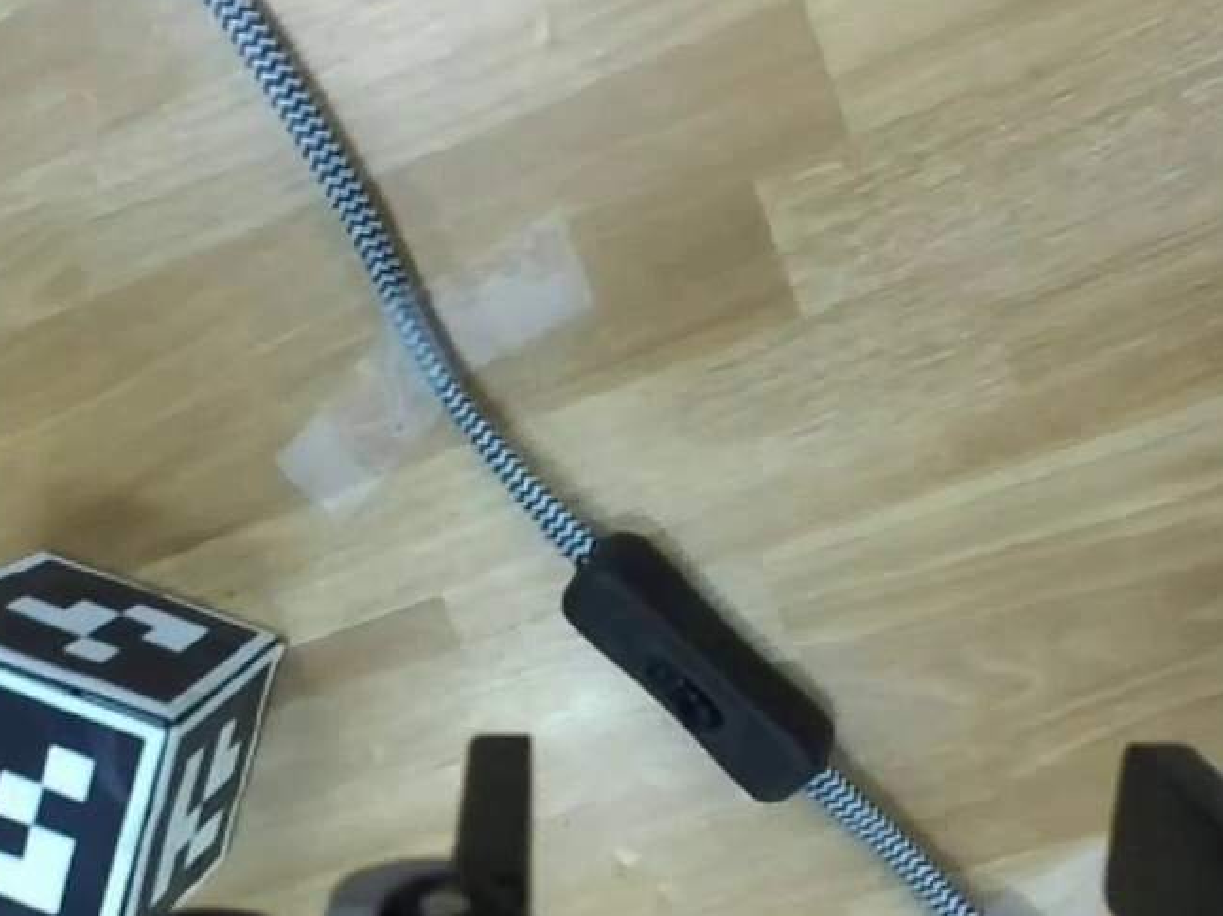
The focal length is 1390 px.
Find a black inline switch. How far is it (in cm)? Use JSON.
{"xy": [762, 725], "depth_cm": 25.5}
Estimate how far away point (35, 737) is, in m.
0.23
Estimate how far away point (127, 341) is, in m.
0.27
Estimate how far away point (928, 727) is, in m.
0.27
